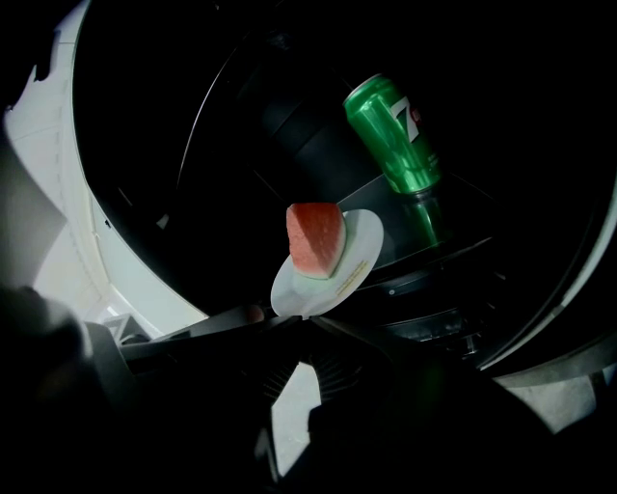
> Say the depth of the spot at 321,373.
~8.5 cm
